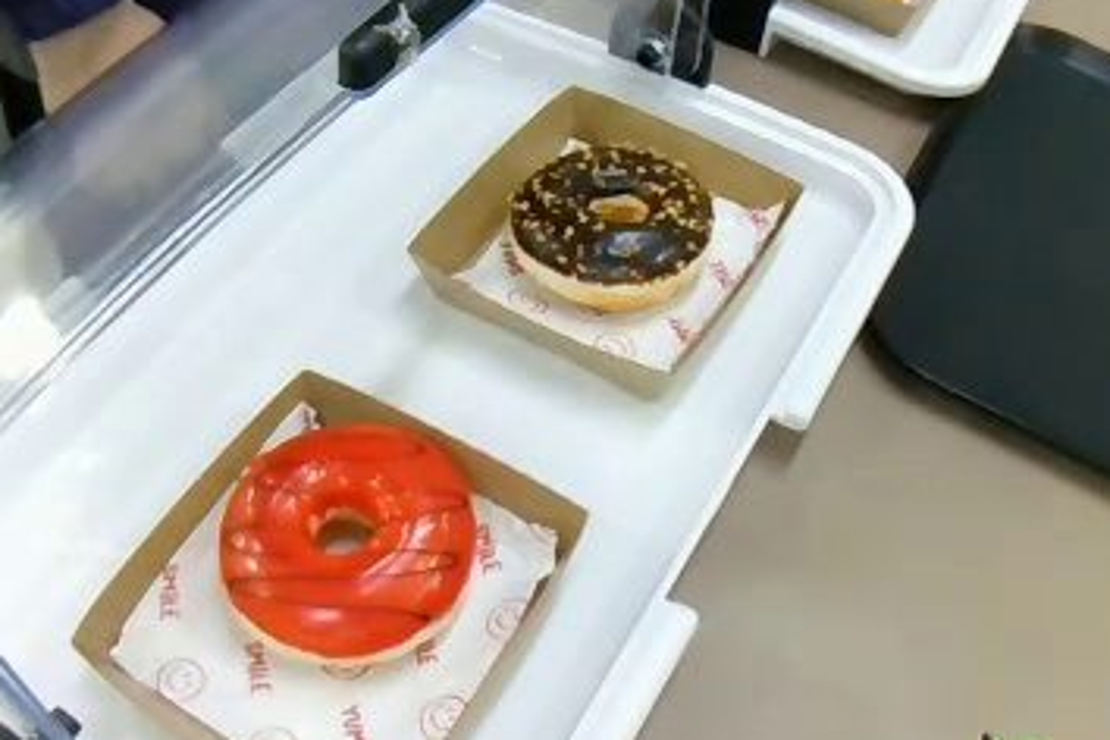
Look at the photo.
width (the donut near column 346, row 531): 0.09 m
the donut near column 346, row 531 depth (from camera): 0.40 m
